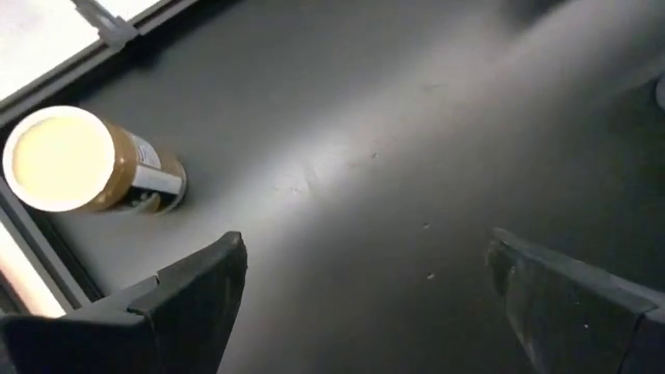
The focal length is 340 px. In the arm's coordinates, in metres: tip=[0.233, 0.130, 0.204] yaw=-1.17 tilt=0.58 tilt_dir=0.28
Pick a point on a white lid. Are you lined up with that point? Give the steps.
White lid: pixel (54, 112)
Going straight down, the gripper lands at: (331, 261)
Offset right in the image ≈ -0.162 m
Offset up in the image ≈ 0.079 m
Image right, in the arm's axes = (cos(yaw), sin(yaw)) = (cos(-1.17), sin(-1.17)) = (0.390, -0.921)
Image up, in the arm's axes = (-sin(yaw), cos(yaw)) = (0.921, 0.390)
Move = offset right * image right + offset up * image up = -0.162 * (0.390, -0.921) + 0.079 * (0.921, 0.390) = (0.010, 0.180) m
Goal = tip + move = (0.233, 0.130) + (0.010, 0.180) = (0.243, 0.310) m
Length of the move = sqrt(0.010^2 + 0.180^2) = 0.180 m
Lined up (within 0.02 m)? 0.180 >= 0.02, so no
